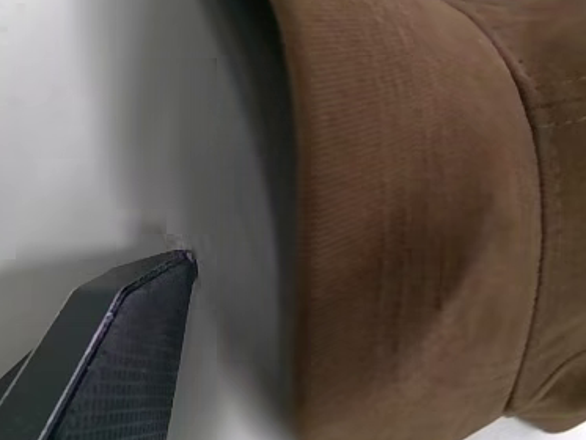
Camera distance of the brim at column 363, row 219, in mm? approx. 104 mm
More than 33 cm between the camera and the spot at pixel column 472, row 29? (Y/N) N
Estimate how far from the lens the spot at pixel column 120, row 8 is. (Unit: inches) approx. 4.4 in
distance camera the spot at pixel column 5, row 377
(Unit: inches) approx. 2.8 in
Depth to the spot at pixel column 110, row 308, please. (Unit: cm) approx. 7.4 cm
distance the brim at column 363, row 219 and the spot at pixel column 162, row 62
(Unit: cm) approx. 4.7 cm
